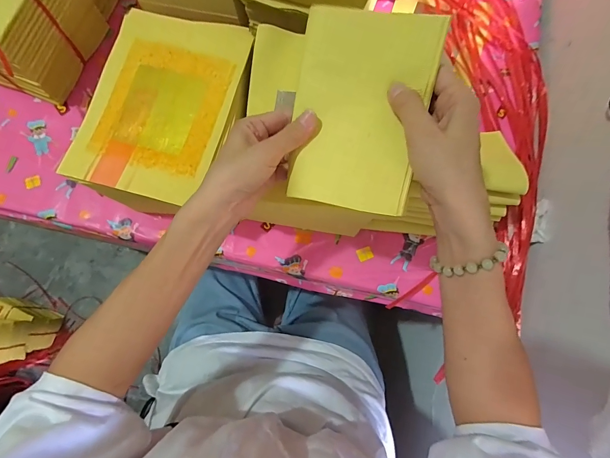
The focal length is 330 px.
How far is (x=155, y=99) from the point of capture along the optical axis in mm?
382

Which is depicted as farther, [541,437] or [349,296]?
[349,296]

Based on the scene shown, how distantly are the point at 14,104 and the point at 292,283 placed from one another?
1.660 feet

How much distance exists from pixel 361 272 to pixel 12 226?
1.369m

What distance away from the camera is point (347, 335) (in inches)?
23.37

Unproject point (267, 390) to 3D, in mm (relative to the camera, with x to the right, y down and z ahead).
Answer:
(-51, 221, 446)

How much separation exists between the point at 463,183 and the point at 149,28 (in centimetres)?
41.2

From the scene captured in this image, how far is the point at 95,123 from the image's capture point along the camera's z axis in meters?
0.372

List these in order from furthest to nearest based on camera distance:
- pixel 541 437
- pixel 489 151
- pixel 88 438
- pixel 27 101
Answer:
pixel 27 101 → pixel 489 151 → pixel 541 437 → pixel 88 438

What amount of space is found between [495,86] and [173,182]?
0.500 m

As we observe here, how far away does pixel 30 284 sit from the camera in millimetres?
1139

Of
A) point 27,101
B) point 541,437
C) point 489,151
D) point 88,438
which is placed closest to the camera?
point 88,438

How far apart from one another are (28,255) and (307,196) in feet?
4.356

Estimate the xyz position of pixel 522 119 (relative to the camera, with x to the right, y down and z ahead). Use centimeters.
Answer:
(32.7, -16.5, 50.3)

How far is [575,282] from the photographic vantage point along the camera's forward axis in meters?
0.391

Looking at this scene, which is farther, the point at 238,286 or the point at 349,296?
the point at 238,286

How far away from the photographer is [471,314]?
0.921 ft

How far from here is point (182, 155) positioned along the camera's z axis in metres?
0.368

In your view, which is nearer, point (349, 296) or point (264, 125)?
point (264, 125)

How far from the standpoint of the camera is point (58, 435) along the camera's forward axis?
238mm

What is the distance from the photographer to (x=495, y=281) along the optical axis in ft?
0.876

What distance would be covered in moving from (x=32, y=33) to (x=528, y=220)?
698 millimetres

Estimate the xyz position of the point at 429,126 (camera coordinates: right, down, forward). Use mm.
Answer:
(95, -78, 253)
